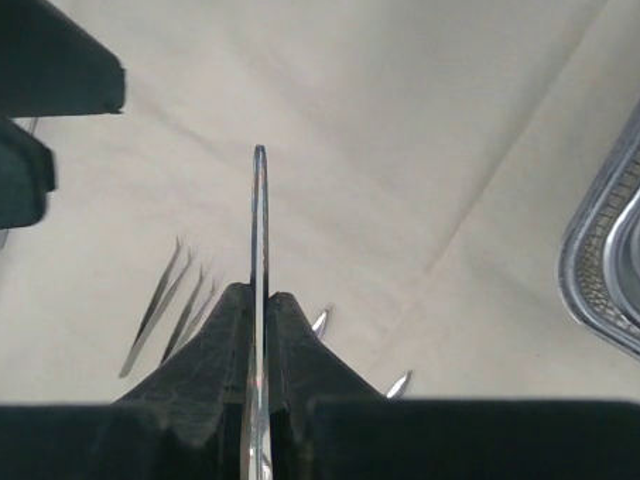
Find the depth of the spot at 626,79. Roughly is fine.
265mm
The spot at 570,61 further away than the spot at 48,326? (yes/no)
No
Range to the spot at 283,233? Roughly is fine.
351mm
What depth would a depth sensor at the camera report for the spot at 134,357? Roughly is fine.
416mm
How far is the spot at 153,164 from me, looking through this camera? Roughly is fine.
390mm
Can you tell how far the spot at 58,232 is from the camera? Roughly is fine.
439mm
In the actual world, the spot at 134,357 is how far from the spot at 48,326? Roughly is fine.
91mm
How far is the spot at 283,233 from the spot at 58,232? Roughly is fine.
194mm
